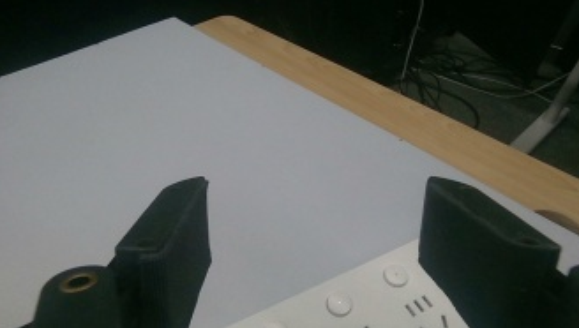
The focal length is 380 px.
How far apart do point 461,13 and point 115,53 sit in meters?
1.72

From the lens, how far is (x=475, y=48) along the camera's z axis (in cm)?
200.2

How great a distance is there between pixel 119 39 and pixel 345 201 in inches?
15.21

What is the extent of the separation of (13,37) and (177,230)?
2.100 feet

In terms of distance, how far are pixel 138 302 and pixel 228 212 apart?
238 millimetres

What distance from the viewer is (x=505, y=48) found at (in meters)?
1.62

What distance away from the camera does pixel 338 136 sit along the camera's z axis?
1.223ft

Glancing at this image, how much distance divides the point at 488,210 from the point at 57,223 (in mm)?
308

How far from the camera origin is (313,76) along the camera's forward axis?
48.6cm

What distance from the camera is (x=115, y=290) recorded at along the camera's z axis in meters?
0.06

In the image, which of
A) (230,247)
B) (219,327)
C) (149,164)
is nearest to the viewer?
(219,327)

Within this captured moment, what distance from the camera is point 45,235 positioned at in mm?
282

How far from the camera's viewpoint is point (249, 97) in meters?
0.41

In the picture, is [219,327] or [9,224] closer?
[219,327]

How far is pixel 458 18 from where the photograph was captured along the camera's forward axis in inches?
71.07

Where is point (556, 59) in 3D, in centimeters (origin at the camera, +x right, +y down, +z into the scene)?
(117.3, -46.0, 175.0)

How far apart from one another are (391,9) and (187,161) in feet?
4.80

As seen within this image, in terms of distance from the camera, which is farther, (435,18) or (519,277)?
(435,18)

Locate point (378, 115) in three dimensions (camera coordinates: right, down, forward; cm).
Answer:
(9.9, -5.4, 43.8)

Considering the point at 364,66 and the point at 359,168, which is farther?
the point at 364,66

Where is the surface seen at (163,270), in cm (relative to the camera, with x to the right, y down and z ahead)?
(-2.3, 1.9, 6.6)

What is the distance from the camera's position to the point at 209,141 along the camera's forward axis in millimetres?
362

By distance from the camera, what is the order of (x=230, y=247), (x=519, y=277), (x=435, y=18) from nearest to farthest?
(x=519, y=277) → (x=230, y=247) → (x=435, y=18)
